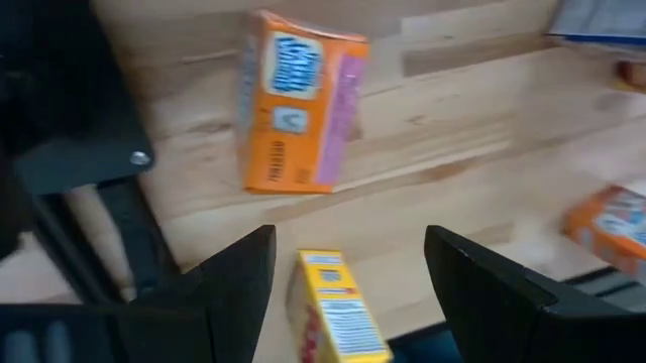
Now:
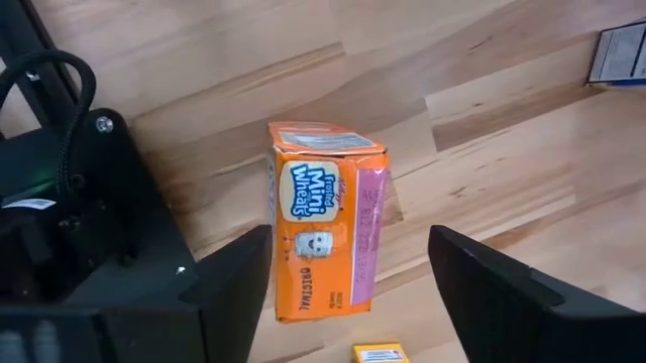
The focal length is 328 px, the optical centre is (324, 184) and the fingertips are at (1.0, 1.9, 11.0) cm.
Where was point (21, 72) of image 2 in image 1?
out of view
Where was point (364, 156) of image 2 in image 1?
[348, 42]
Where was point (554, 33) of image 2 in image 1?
out of view
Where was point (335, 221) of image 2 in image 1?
[312, 101]
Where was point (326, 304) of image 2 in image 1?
[293, 178]
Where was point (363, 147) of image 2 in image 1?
[348, 34]
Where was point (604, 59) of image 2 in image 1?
[565, 14]
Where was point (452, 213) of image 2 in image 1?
[406, 139]
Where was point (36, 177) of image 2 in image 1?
out of view
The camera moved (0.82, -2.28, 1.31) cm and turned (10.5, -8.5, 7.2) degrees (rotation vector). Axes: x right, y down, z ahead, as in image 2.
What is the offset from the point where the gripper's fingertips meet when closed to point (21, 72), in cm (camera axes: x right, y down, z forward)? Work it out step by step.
Match in image 1: out of view, so can't triangulate
Estimated depth ≈ 17.8 cm
Right of the camera ≈ -16.7 cm
Down from the camera ≈ -6.2 cm
From the fingertips = (right, down, depth) - fingertips = (-16.7, -6.2, 17.8) - (1.0, 1.9, 11.0) = (-17.7, -8.1, 6.8) cm
If I closed now, would that point be between the fingertips? no
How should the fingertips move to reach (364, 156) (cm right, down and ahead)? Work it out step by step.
Match in image 1: (348, 42)
Lens distortion: small
Corrected for the turn = (348, 42) rotated by (-10.5, 8.5, -7.2) degrees = (381, 102)
Shift in y = 102 - 156 = -54 px
Pixels from centre = 102 - 184 = -82 px
Depth = (focal length × move down - pixels from centre × move ahead) / shift = (328 × (-2.28) - (-82) × 1.31) / (-54) = (-747.84 - (-107.42)) / (-54) = -640.42 / (-54) = 11.9 cm
Right of the camera = (x - centre x) × depth / focal length = (364 - 324) × 11.9 / 328 = 1.5 cm
Down from the camera = (y - centre y) × depth / focal length = (156 - 184) × 11.9 / 328 = -1.0 cm
From the fingertips = (right, down, depth) - fingertips = (1.5, -1.0, 11.9) - (1.0, 1.9, 11.0) = (0.5, -2.9, 0.9) cm
If I closed now, would that point be between the fingertips? no
